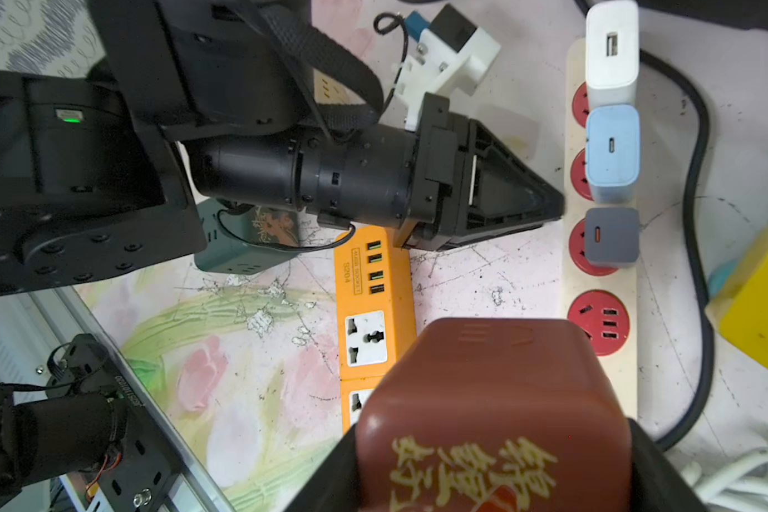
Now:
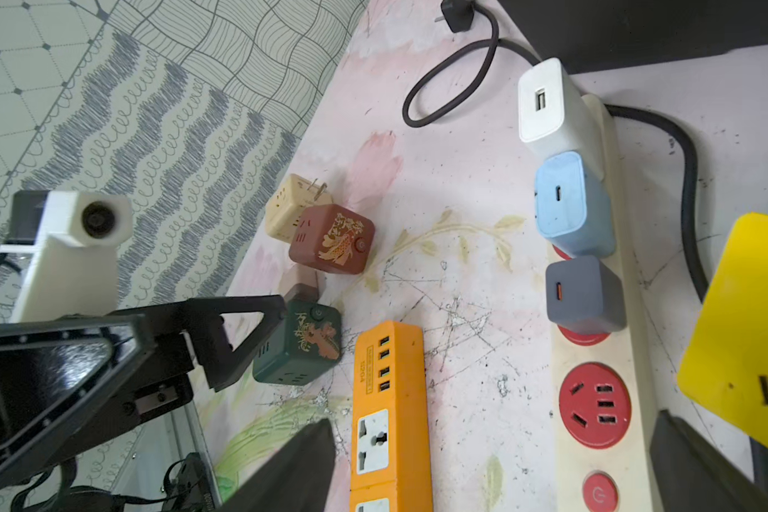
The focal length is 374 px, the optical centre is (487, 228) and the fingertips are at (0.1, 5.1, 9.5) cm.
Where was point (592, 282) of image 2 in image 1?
[631, 233]
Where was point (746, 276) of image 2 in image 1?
out of view
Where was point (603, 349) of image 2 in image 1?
[610, 280]
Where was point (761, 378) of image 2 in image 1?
out of view
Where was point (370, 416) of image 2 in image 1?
[361, 315]
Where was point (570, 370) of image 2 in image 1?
[579, 294]
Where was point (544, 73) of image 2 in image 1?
[619, 15]
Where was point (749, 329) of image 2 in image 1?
out of view
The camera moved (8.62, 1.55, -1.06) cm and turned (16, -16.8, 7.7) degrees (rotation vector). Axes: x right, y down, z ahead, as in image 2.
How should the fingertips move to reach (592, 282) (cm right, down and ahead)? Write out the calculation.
In image 1: (631, 233)
Lens distortion: small
With the camera's turn undone = (631, 233) rotated by (-16, 16.8, -7.7) degrees = (795, 319)
Parallax in x = 795 - 592 = 203 px
Pixels from centre = 795 - 487 = 308 px
Depth = (focal length * move right - pixels from centre * move ahead) / parallax = (374 * 8.62 - 308 * (-1.06)) / 203 = (3223.88 - (-326.48)) / 203 = 3550.36 / 203 = 17.5 cm
Right of the camera = (x - centre x) * depth / focal length = (592 - 487) * 17.5 / 374 = 4.9 cm
Down from the camera = (y - centre y) * depth / focal length = (282 - 228) * 17.5 / 374 = 2.5 cm
Offset = (right, down, depth) - fingertips = (4.9, 2.5, 17.5) - (0.1, 5.1, 9.5) = (4.8, -2.6, 8.0) cm
If I closed now, would that point be between the fingertips? no
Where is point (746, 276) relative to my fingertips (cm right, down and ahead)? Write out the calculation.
In image 1: out of view, so can't triangulate
Depth ≈ 11.5 cm
Right of the camera = (x - centre x) * depth / focal length = (746 - 487) * 11.5 / 374 = 8.0 cm
Down from the camera = (y - centre y) * depth / focal length = (276 - 228) * 11.5 / 374 = 1.5 cm
Offset = (right, down, depth) - fingertips = (8.0, 1.5, 11.5) - (0.1, 5.1, 9.5) = (7.9, -3.6, 2.0) cm
If I closed now, would that point be between the fingertips? no
